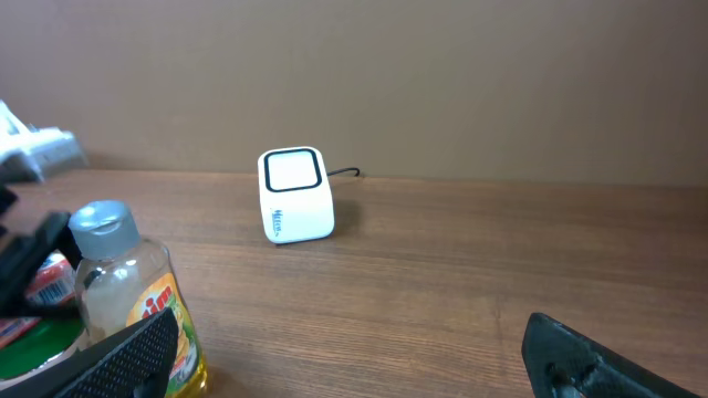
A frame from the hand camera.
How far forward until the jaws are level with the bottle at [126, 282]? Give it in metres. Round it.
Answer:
0.10 m
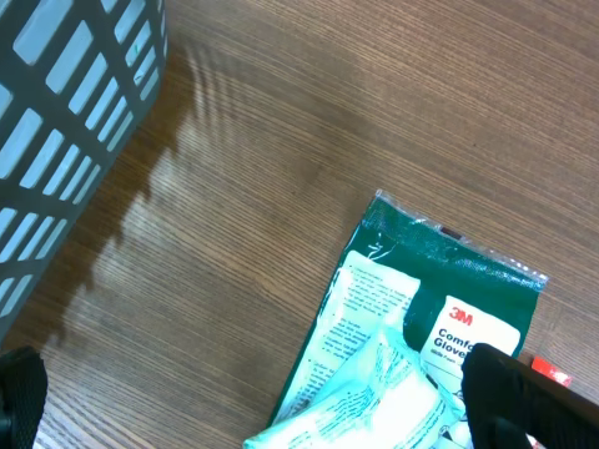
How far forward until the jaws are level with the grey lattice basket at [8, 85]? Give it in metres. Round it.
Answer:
0.06 m
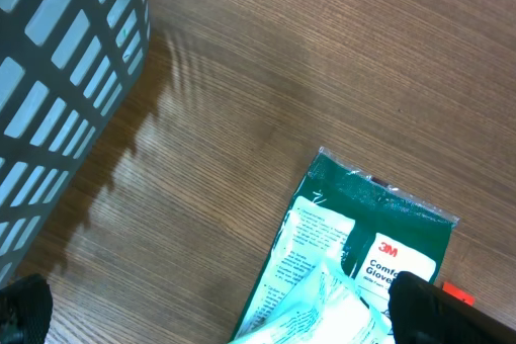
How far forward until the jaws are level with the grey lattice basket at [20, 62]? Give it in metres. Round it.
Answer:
0.06 m
